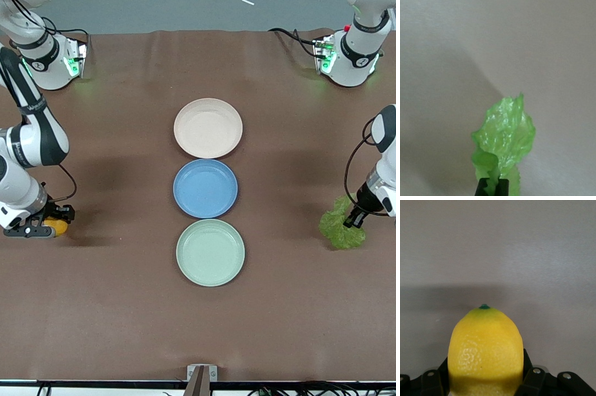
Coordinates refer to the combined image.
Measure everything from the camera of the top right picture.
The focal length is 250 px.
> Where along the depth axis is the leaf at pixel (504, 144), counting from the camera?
16.8 centimeters
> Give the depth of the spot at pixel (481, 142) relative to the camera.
16.9 centimeters
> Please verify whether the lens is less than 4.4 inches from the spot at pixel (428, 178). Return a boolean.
False
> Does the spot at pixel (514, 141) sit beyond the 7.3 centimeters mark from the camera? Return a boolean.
True
